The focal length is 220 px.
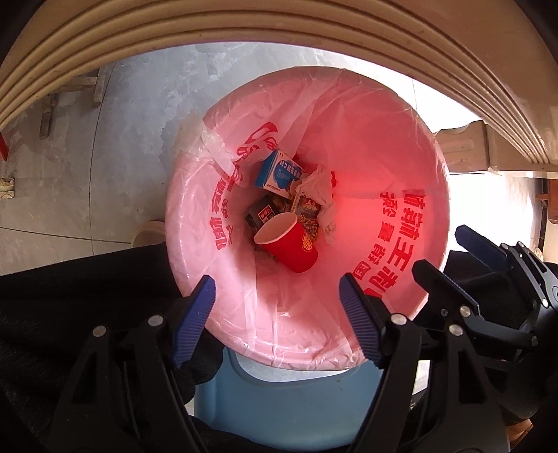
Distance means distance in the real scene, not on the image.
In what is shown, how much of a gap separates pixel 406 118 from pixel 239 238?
9.93 inches

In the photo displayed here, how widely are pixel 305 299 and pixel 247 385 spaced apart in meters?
0.152

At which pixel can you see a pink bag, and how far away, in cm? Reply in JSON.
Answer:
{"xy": [400, 146], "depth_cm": 18.2}

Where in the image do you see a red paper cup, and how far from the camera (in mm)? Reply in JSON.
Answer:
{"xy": [289, 244], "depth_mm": 312}

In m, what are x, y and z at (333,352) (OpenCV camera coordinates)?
(0.051, 0.120, 0.170)

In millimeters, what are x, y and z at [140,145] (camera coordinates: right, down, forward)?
(-282, -160, 348)

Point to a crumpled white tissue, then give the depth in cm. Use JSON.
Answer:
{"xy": [319, 190], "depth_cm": 34.7}

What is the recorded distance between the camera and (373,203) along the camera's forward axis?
10.91 inches

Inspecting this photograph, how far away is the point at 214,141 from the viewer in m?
0.130

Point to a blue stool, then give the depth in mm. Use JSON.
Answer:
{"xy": [289, 397], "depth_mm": 219}

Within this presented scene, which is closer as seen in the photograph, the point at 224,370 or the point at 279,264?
the point at 224,370

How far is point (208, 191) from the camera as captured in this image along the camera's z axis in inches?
6.85

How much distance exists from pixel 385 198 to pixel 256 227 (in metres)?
0.207

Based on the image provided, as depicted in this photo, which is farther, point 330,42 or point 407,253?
point 407,253

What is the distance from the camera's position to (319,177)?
0.346 meters

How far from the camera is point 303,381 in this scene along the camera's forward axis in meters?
0.246

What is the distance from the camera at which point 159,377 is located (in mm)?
44

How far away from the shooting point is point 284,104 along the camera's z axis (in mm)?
155

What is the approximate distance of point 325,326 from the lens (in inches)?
8.18

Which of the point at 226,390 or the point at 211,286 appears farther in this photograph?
the point at 226,390

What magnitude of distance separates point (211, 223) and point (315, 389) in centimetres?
26.3
